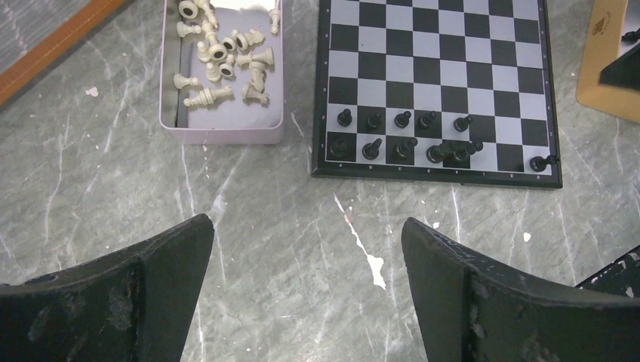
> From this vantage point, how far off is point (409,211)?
14.0 inches
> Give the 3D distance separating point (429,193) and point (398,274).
3.7 inches
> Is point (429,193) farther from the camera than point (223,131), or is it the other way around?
point (429,193)
